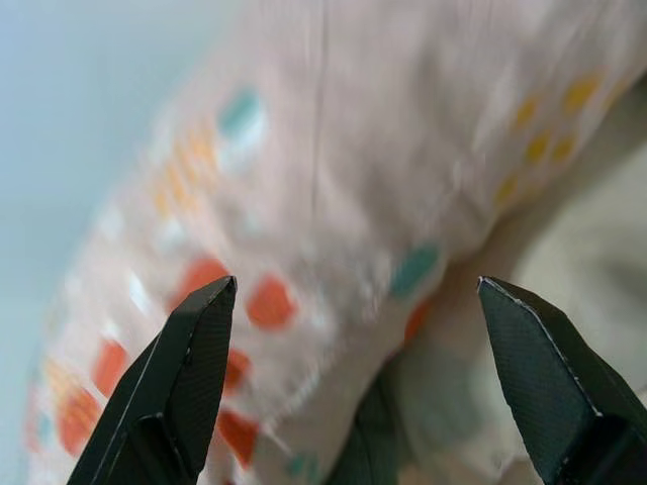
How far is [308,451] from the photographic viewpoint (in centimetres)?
21.4

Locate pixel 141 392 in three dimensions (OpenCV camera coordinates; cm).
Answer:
(-3.2, 2.7, 7.1)

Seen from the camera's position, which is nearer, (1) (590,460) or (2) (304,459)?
(1) (590,460)

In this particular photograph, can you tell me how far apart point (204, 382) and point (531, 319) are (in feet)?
0.230

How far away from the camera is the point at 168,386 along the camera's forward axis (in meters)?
0.072

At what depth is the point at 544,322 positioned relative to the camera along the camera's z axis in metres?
0.084

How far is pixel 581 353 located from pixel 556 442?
17 millimetres

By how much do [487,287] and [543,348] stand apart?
0.031 metres

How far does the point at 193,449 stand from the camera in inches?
3.10

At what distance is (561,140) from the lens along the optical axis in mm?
212

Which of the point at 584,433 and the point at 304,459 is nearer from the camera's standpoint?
the point at 584,433

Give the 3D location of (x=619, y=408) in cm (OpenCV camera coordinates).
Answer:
(4.8, 2.8, 6.7)

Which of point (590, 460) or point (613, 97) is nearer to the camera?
point (590, 460)

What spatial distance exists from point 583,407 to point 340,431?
0.188 metres

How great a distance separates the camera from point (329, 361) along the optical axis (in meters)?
0.184

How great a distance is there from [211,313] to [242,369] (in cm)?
9.5

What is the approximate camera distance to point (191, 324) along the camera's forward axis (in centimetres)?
8.4

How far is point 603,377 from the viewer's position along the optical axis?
72mm

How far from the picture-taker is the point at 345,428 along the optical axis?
24.0cm

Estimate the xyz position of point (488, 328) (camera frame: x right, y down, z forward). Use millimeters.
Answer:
(45, 25, 111)
